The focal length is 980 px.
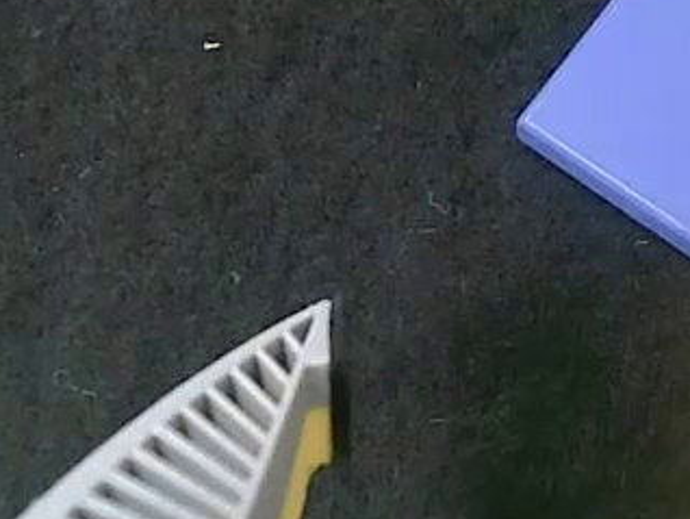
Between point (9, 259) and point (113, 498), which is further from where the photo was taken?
point (9, 259)

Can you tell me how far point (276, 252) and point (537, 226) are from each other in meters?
0.04

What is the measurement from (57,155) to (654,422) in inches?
4.18

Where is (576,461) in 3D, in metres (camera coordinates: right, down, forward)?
(0.033, 0.029, 0.144)

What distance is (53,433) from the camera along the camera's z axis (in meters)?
0.16

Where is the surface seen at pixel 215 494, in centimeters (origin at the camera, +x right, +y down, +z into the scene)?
(-1.3, 2.3, 10.1)

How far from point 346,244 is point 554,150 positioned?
0.04 meters

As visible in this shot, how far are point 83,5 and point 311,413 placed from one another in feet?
0.32

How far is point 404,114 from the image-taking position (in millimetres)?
160

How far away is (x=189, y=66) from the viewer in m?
0.17

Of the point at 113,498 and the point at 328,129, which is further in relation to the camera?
the point at 328,129

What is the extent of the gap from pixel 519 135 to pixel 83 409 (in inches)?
3.21

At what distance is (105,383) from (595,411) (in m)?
0.08

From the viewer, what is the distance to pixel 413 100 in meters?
0.16

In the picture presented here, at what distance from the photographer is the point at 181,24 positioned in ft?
0.56

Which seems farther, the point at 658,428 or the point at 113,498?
the point at 658,428

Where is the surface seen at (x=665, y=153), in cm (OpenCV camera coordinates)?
(4.8, -1.6, 14.6)

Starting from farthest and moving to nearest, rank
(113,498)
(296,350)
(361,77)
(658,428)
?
(361,77)
(658,428)
(296,350)
(113,498)

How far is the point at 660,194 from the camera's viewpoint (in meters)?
0.14

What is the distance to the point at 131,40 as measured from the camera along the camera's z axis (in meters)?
0.17

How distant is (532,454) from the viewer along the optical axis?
0.15 m

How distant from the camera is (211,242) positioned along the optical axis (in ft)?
0.53

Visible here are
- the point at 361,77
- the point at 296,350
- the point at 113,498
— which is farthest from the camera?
the point at 361,77
